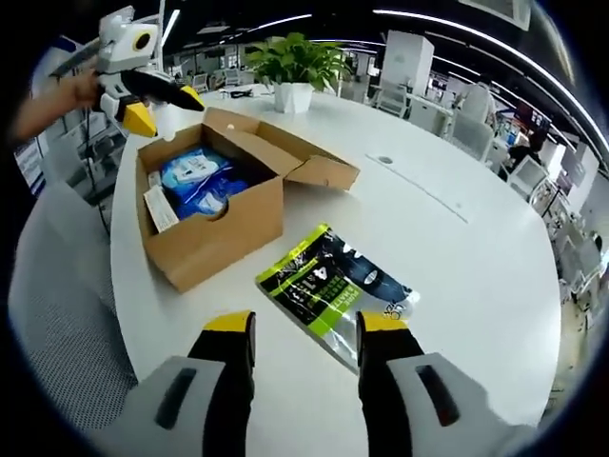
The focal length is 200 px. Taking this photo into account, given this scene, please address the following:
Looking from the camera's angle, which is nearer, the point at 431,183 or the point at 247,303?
the point at 247,303

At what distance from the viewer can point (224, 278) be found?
216mm

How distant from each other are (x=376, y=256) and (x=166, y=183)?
36.0cm

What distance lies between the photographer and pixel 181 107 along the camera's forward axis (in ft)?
0.69

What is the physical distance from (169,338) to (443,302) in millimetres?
332

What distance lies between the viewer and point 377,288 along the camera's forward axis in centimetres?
21.8

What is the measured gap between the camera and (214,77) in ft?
14.11

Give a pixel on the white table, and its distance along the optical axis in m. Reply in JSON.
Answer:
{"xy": [476, 257], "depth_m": 0.254}

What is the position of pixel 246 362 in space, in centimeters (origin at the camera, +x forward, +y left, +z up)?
(6.6, 2.4, -5.6)

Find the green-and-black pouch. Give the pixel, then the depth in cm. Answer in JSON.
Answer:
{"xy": [328, 281], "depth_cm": 22.3}

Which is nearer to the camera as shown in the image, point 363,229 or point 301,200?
point 363,229

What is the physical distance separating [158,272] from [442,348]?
36.7 centimetres

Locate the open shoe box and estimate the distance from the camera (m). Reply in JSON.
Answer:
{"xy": [214, 228], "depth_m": 0.179}

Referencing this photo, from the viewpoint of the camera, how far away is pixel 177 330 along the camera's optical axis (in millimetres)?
163

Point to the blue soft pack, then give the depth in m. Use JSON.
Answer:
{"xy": [195, 176], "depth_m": 0.281}

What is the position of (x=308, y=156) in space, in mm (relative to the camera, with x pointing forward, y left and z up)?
(371, -6, 132)

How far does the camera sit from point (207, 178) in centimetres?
26.5

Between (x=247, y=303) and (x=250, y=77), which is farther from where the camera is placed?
(x=250, y=77)

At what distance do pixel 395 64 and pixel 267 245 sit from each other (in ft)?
19.04

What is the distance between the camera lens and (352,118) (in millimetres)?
697

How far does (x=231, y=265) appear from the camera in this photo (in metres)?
0.23
